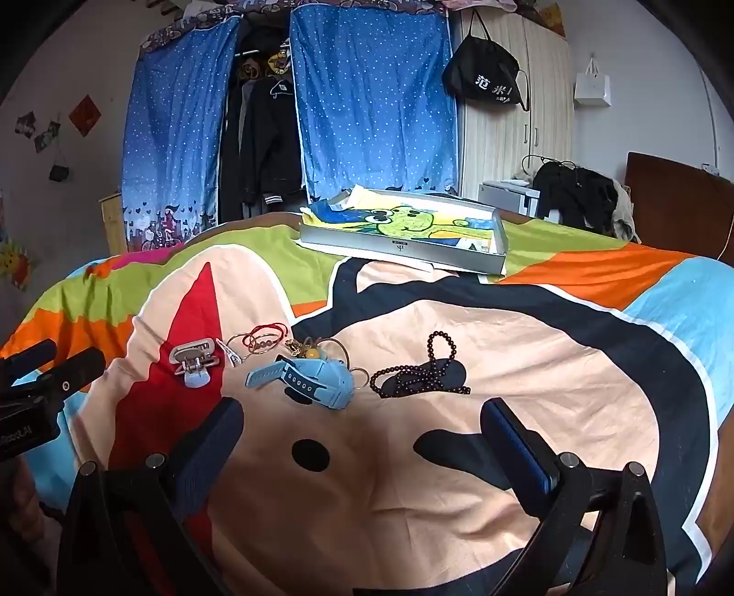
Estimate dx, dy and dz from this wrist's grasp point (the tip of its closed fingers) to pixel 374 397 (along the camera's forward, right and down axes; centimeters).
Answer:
(16.3, 1.1, 4.6)

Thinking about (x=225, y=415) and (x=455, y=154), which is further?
(x=455, y=154)

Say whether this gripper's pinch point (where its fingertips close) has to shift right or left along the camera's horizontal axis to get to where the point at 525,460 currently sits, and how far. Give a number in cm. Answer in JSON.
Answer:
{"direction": "right", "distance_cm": 5.0}

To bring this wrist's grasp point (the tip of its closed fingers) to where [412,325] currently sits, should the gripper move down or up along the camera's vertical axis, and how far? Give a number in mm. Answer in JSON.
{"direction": "up", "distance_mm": 29}

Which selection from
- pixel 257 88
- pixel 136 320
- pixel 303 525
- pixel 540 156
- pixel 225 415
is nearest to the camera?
pixel 225 415

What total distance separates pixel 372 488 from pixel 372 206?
57.1 cm

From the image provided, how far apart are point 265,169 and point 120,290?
87.9cm

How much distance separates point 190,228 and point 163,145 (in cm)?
46.5

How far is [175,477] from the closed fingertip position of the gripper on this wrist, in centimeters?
9.0

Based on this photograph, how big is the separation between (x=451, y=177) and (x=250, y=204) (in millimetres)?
888

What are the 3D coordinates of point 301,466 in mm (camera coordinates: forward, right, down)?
(183, -44, 107)

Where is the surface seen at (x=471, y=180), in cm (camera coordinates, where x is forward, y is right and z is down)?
(111.3, 50.0, -63.7)

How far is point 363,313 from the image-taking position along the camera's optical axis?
1.218 ft

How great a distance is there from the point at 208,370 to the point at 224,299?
0.425 ft

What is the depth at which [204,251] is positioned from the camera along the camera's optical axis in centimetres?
45.0

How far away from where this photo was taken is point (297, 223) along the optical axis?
562 mm

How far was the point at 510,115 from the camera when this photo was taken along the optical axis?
36.31 inches

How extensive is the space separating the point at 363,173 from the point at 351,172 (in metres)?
0.050

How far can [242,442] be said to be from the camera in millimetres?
195

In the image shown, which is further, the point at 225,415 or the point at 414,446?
the point at 414,446

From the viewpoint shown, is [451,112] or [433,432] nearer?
[433,432]

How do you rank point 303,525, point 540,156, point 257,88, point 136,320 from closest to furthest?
point 303,525 < point 136,320 < point 257,88 < point 540,156

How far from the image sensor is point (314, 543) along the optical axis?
137mm

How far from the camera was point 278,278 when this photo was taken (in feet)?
1.356

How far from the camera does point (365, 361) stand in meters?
0.339

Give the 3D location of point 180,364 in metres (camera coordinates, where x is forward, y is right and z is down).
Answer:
(0.293, -0.225, 0.056)

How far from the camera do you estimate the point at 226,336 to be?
36.0cm
